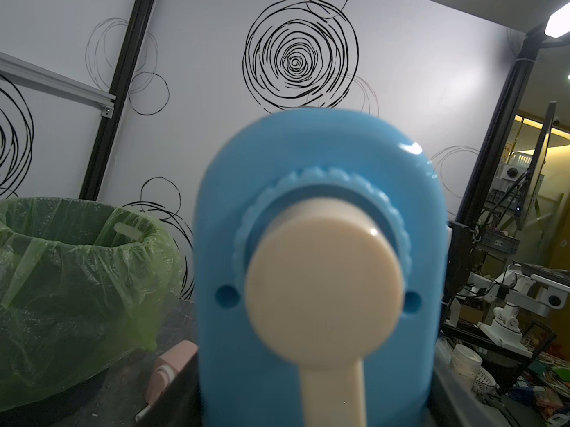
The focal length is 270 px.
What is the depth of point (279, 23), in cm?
76.9
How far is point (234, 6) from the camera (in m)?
0.772
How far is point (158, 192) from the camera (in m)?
0.794
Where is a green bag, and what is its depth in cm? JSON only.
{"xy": [48, 291], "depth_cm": 29.9}
